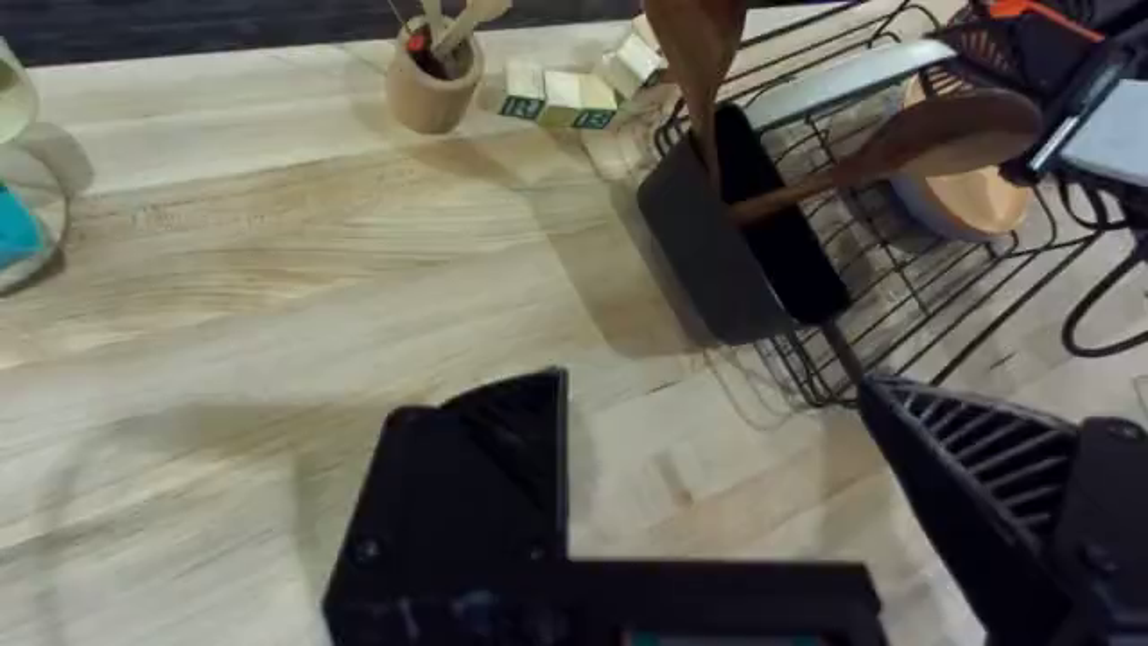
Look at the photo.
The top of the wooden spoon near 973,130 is 260 mm above the countertop.
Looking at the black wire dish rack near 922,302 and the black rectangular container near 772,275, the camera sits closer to the black rectangular container.
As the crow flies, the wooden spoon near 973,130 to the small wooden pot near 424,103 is 335 mm.
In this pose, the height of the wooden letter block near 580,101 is 30 mm.
